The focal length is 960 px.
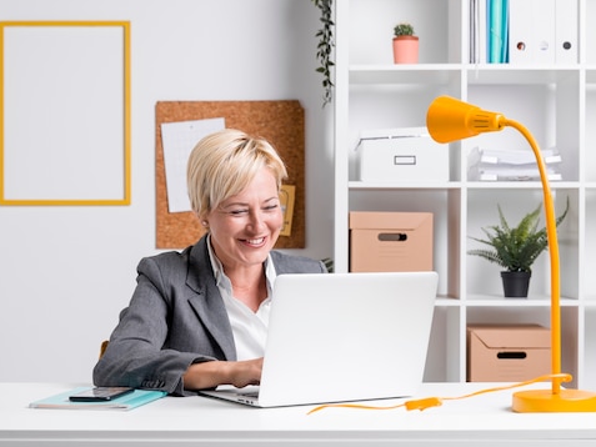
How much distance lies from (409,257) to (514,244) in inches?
15.4

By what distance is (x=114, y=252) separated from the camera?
363cm

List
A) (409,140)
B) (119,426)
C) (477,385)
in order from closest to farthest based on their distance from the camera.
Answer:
(119,426) < (477,385) < (409,140)

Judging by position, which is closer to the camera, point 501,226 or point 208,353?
point 208,353

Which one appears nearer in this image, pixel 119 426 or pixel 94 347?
pixel 119 426

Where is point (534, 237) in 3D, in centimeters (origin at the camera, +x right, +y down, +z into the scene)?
(82, 5, 337)

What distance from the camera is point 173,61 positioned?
11.9 feet

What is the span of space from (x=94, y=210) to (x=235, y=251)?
4.85ft

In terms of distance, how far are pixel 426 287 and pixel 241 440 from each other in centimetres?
47

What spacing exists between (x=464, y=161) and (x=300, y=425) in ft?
6.33

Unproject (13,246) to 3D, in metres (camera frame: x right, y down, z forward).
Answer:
(-1.08, 0.09, 3.64)

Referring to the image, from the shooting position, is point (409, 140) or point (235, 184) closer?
point (235, 184)

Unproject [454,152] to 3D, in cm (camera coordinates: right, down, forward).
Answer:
(56, -25, 346)

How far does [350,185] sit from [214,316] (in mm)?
1172

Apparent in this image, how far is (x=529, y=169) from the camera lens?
10.9 ft

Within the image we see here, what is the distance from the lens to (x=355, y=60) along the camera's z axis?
3.65 meters

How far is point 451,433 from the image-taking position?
4.97ft

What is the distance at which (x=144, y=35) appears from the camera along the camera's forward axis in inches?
143

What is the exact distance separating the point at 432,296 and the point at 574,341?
172 cm

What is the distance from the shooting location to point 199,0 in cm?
364

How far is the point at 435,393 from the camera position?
1883 millimetres

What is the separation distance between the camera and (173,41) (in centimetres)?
364

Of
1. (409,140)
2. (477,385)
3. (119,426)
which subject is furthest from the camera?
(409,140)
